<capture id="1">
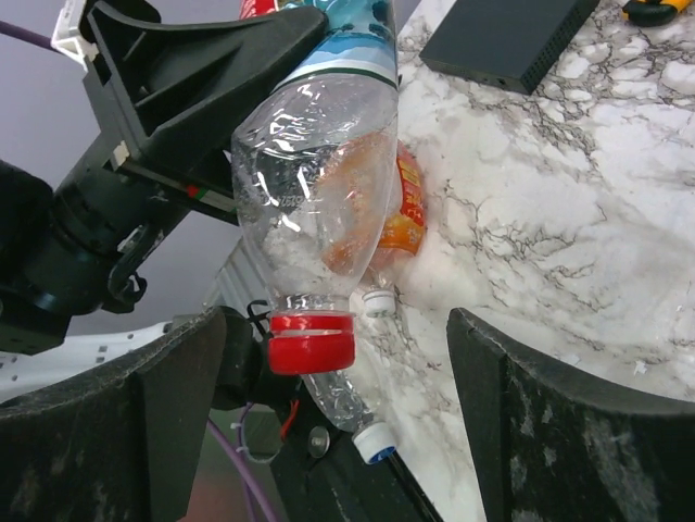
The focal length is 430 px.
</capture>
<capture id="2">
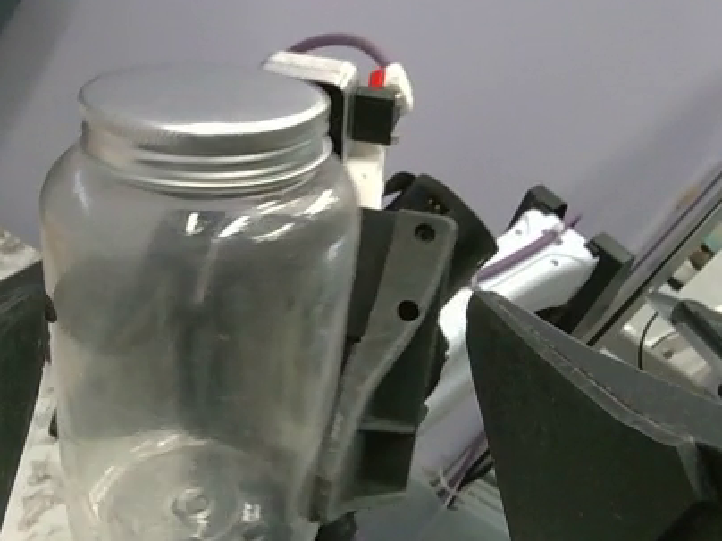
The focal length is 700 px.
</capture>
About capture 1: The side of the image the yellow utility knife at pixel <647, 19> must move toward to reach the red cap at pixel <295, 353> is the left.
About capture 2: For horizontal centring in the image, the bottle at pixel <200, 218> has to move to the right.
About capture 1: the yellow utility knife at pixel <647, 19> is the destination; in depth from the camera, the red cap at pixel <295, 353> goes farther
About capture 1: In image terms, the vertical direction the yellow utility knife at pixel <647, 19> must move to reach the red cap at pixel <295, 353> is down.
